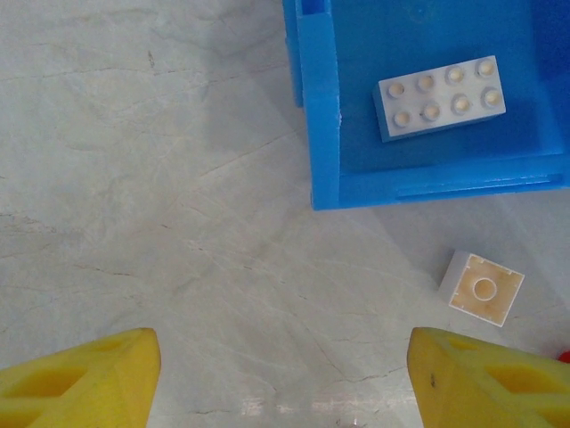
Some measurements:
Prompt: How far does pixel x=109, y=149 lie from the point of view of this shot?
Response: Approx. 226mm

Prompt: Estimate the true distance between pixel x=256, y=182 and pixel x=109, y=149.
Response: Approx. 99mm

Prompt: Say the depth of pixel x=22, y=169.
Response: Approx. 231mm

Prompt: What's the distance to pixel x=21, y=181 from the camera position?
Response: Approx. 231mm

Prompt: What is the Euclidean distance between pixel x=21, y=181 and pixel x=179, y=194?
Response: Approx. 109mm

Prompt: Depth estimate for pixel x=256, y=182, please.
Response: Approx. 220mm

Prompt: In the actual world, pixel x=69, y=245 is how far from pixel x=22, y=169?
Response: Approx. 60mm

